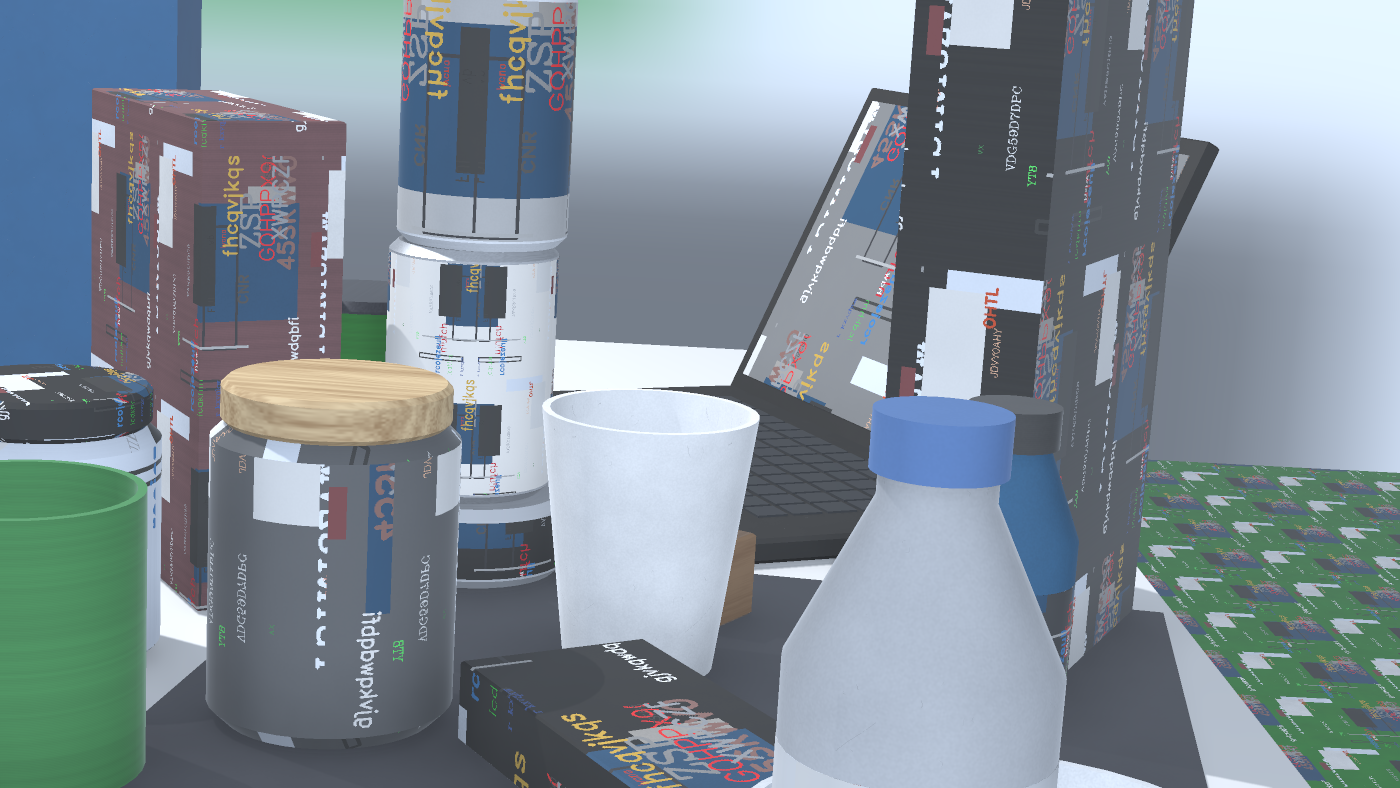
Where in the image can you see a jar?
(332,552)

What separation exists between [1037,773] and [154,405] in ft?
1.83

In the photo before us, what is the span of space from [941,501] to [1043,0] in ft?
1.14

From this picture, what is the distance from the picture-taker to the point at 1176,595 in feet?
13.75

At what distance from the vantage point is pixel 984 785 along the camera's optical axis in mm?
441

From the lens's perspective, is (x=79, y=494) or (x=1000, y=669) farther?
(x=79, y=494)

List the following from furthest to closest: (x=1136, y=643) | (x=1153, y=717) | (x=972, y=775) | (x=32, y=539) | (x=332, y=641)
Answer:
(x=1136, y=643), (x=1153, y=717), (x=332, y=641), (x=32, y=539), (x=972, y=775)

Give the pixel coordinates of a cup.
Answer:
(646, 514)

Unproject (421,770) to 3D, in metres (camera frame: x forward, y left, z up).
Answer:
(0.727, 0.093, -0.126)

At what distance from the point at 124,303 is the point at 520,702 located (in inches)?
13.09

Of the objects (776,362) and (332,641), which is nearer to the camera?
(332,641)

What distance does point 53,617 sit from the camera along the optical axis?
0.67 meters

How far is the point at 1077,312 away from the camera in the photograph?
80.9 cm

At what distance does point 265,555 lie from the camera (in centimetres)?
72.4

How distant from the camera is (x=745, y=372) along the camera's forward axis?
52.88 inches

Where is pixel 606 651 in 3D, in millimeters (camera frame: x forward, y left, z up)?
(770, 33, -91)

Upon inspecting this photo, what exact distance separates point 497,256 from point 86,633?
0.29 meters

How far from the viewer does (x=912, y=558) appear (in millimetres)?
445

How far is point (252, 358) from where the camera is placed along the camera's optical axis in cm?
87.1
